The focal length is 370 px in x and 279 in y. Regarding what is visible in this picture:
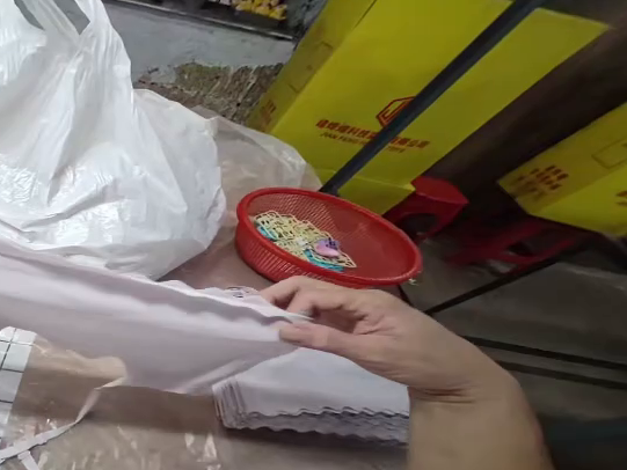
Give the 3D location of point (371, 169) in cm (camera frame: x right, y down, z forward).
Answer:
(19.6, -34.6, 199.7)

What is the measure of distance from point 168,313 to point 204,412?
0.294 meters

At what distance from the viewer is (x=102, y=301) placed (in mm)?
188

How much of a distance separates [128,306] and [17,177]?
0.978ft

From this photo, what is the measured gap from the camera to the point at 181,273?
1.985 ft

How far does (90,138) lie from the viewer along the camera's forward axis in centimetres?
39.7

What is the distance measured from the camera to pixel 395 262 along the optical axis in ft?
2.755

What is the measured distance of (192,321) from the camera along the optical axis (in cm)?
22.7

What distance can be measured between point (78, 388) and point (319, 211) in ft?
2.736

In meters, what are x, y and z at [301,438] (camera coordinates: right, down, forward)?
(0.003, 0.322, 0.474)

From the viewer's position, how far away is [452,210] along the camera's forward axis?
2671 millimetres

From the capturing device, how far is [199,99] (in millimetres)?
1962

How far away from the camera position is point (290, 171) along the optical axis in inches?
34.83

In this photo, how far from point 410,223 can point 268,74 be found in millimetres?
1369

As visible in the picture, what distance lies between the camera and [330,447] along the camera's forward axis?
19.29 inches

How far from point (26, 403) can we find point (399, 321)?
0.353 m

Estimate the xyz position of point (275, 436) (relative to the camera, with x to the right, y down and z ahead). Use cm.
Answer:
(-2.3, 31.3, 45.0)
